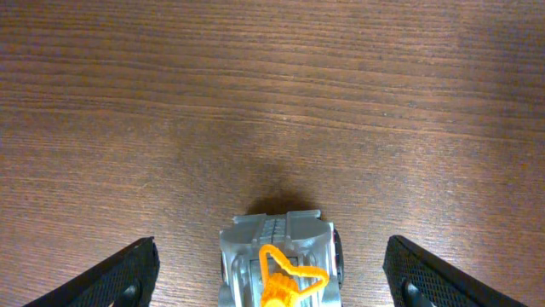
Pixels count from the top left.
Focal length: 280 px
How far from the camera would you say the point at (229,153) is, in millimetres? Approximately 175 millimetres.
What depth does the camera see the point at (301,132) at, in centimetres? Approximately 17.1 centimetres.
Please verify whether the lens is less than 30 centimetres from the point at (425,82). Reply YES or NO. YES.
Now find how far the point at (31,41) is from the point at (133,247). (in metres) Approximately 0.188 metres.
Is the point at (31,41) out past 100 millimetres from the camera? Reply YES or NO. YES.
